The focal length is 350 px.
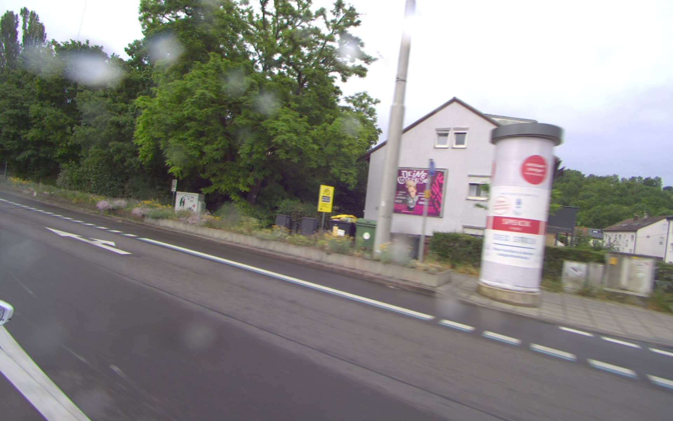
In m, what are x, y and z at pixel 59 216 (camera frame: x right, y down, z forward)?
(-12.11, -0.14, 15.02)

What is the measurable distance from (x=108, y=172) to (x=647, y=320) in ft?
100

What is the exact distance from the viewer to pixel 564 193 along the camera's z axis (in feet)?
40.1

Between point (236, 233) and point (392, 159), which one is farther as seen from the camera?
point (236, 233)

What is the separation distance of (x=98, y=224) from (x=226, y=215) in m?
7.30

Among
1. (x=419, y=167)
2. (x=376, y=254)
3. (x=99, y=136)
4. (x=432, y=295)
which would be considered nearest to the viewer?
(x=432, y=295)

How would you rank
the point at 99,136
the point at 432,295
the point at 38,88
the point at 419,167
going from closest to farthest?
1. the point at 432,295
2. the point at 419,167
3. the point at 99,136
4. the point at 38,88

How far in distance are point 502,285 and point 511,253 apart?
30.4 inches

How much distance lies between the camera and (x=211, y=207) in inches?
918

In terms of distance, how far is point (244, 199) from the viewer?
931 inches

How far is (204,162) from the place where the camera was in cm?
1792

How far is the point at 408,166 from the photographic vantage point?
68.0 feet

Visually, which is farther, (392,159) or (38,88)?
(38,88)

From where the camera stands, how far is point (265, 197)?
23397mm

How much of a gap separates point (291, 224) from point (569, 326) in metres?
13.3

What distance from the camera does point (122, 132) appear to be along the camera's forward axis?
21365mm

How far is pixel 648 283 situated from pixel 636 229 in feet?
241

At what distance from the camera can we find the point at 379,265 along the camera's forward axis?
31.8 feet

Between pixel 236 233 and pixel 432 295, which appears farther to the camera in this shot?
pixel 236 233

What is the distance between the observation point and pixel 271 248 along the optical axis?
1183 centimetres

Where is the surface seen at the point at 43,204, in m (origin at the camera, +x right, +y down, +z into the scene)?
(-17.21, -0.86, 20.18)

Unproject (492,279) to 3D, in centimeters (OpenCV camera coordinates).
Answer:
(387, 144, 866)

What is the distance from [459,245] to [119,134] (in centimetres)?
2242
